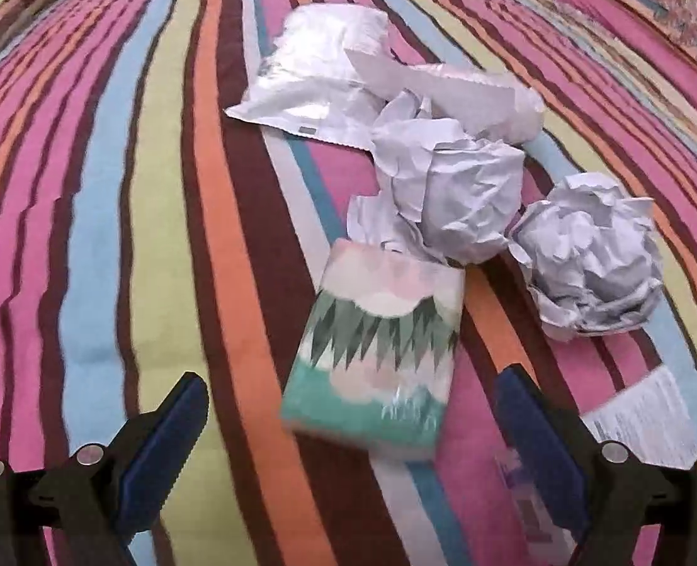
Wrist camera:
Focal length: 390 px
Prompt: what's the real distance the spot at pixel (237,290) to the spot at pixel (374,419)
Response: about 7.8 centimetres

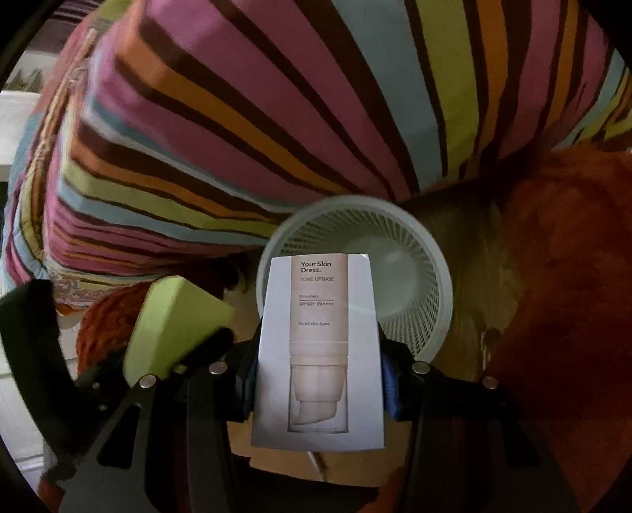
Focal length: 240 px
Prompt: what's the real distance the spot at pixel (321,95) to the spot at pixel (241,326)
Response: about 62.9 centimetres

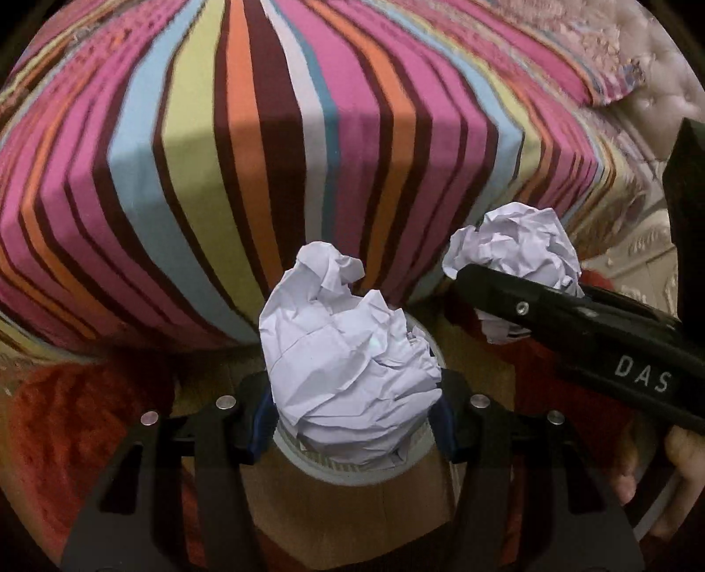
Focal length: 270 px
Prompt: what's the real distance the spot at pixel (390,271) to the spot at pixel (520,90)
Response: about 27.3 centimetres

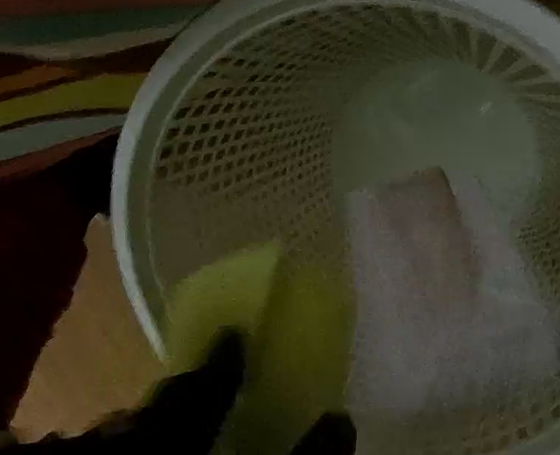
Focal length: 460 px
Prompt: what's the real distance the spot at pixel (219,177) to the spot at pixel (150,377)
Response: about 49.2 centimetres

